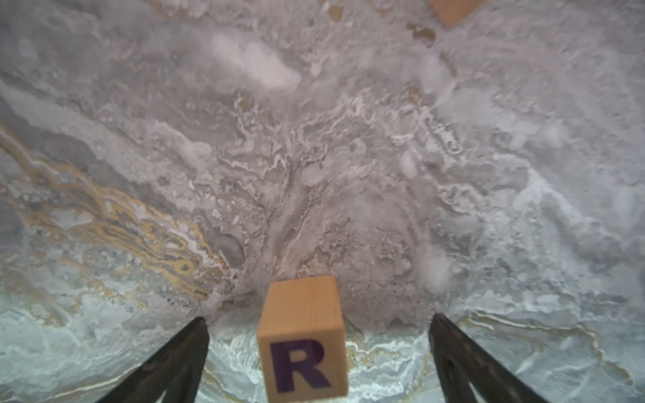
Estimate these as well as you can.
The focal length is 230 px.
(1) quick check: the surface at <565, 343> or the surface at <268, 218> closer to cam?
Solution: surface at <268, 218>
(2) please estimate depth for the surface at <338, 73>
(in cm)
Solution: 8.6
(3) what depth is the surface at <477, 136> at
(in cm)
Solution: 9.3
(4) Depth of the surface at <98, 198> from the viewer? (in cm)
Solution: 9.2
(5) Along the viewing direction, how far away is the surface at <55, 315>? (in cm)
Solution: 10.2
